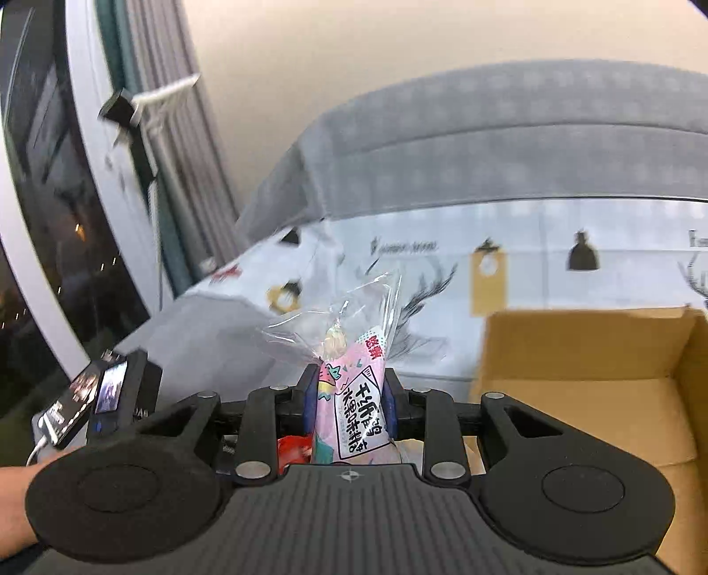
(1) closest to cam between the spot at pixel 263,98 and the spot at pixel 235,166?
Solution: the spot at pixel 263,98
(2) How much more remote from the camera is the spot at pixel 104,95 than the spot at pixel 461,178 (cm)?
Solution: 14.1 cm
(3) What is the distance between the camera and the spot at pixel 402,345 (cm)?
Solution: 54.1 cm
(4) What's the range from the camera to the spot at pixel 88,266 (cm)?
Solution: 101.2 cm
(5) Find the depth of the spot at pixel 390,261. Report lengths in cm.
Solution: 61.1 cm
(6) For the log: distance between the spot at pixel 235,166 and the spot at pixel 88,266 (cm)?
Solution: 73.5 cm
